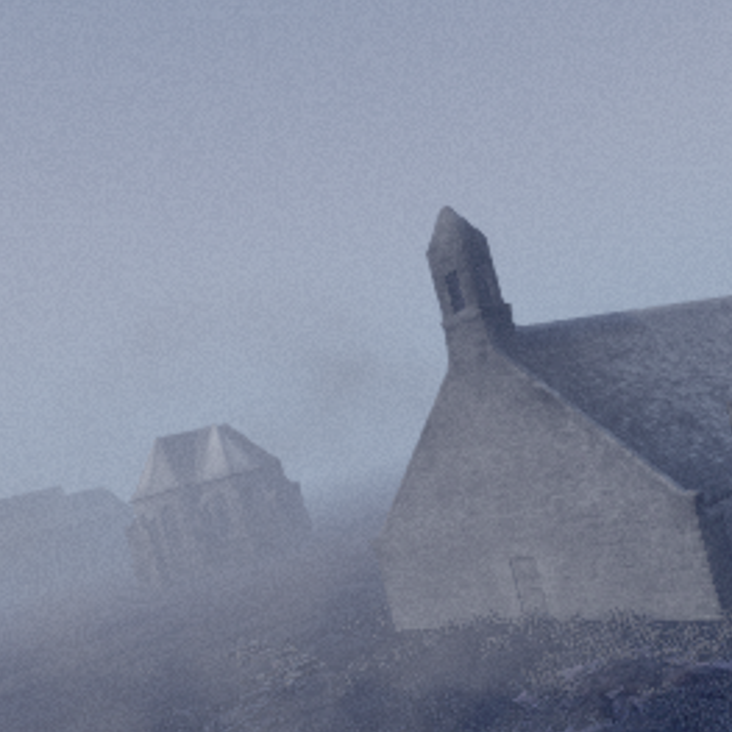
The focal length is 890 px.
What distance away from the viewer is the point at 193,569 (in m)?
76.6

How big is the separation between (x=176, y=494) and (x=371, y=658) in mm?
52338

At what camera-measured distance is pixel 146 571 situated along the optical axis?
3099 inches

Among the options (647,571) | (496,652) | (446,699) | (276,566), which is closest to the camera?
(446,699)

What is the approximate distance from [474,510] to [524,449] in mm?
3227

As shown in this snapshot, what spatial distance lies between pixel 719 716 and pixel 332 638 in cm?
2073

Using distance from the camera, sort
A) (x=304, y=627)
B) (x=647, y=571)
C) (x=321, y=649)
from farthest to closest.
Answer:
(x=304, y=627) → (x=321, y=649) → (x=647, y=571)

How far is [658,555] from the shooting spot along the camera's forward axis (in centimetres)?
2255

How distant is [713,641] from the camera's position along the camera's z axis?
1882 cm

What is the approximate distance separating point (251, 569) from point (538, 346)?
48.4 m

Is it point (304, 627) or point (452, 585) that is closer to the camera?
point (452, 585)

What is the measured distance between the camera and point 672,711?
49.7 ft

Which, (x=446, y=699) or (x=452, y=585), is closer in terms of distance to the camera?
(x=446, y=699)

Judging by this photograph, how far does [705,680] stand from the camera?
16.5 meters

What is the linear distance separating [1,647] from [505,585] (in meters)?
48.5

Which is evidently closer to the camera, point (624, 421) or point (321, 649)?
point (624, 421)

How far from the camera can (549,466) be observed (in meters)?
25.4

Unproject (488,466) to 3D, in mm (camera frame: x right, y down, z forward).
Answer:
(3968, 3213, 27595)

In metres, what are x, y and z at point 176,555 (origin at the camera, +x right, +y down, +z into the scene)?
(-14.97, 15.90, 76.77)

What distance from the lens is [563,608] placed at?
2581 centimetres

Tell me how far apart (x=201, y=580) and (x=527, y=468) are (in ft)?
173

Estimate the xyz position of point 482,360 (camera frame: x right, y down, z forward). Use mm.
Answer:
(3724, -103, 27147)

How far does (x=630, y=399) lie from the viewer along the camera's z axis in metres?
26.4
